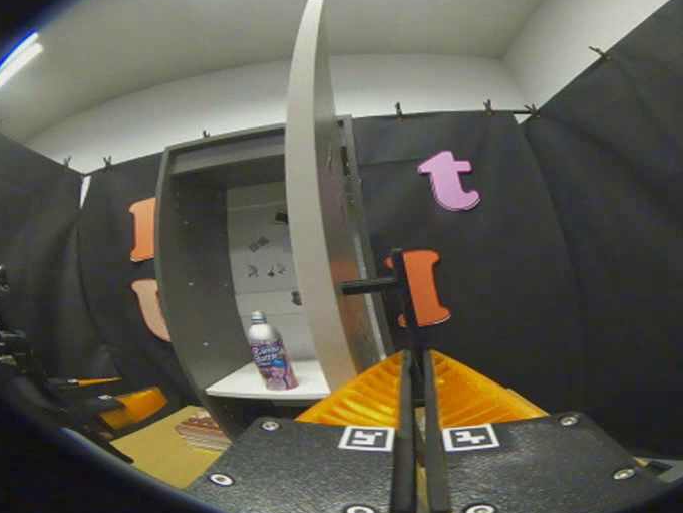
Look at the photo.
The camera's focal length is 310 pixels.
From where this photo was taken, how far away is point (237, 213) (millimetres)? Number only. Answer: 851
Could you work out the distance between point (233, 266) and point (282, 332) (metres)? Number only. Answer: 0.251
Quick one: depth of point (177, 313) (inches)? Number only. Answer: 20.3
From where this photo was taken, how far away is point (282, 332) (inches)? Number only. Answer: 31.8
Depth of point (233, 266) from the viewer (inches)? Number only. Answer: 32.9
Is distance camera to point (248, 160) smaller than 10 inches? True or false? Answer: False.
